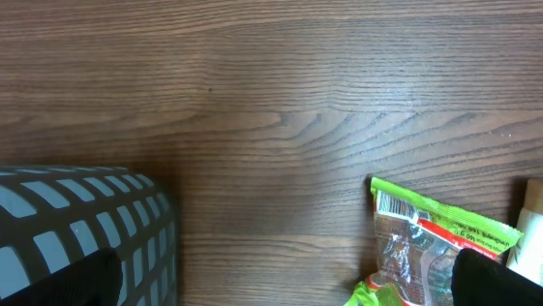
[request] Estimate the camera's range to the point at (x=27, y=102). Use millimeters. No need to be exact. Leave out the unit.
[reply] 342
[request] ok so the point at (x=59, y=293) and the point at (x=310, y=1), which one is further away from the camera in this shot
[reply] point at (x=310, y=1)
[request] Please report the distance between the lens and the point at (x=183, y=126). Use millimeters. No need to be exact. Leave out the unit.
[reply] 325
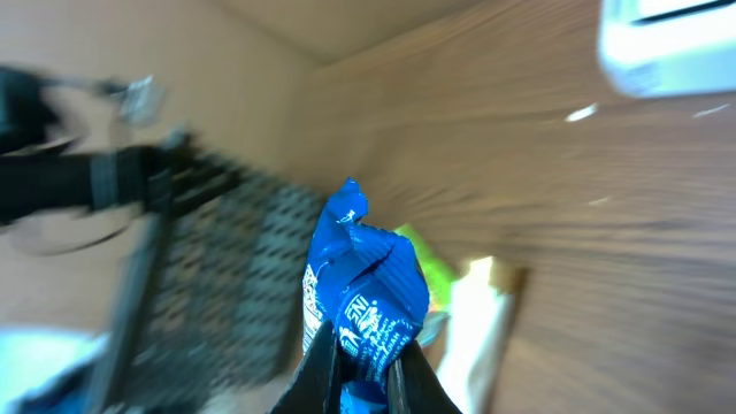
[request] Estimate the camera's range to the point at (x=523, y=119). Use millimeters. No need to be exact. Leave out the unit.
[reply] 386
[request] ok so the point at (x=352, y=36) and the point at (x=243, y=372), which one is further away from the camera in this shot
[reply] point at (x=352, y=36)
[request] Please report the distance between the lens and the point at (x=321, y=37). Use millimeters. No need to be exact. Leave out the unit.
[reply] 789
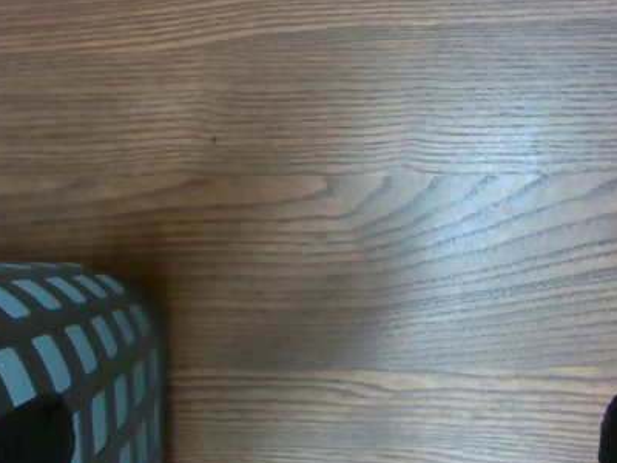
[request] Estimate the camera's range to the point at (x=457, y=96). Use millimeters. No need to be exact. Leave out the unit.
[reply] 301
[request] Please report the distance between the lens and the point at (x=173, y=57). Use millimeters. No need to be exact. Leave out the unit.
[reply] 320
